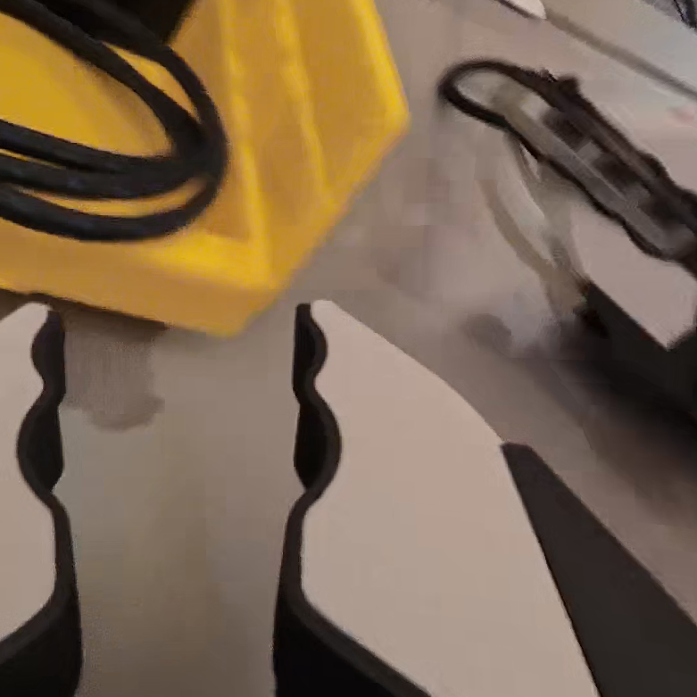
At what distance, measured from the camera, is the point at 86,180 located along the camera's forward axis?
0.541ft

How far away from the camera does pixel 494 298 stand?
14.31 inches

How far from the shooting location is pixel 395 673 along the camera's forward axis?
67mm

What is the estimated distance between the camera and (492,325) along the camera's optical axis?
1.146 feet

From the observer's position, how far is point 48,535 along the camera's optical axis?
73 millimetres

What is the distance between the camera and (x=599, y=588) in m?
0.080

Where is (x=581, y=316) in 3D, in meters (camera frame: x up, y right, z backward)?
(0.015, 0.102, -0.368)

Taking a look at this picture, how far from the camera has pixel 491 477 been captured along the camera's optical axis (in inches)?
3.64

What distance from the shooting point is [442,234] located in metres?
0.367

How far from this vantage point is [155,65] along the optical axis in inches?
11.50
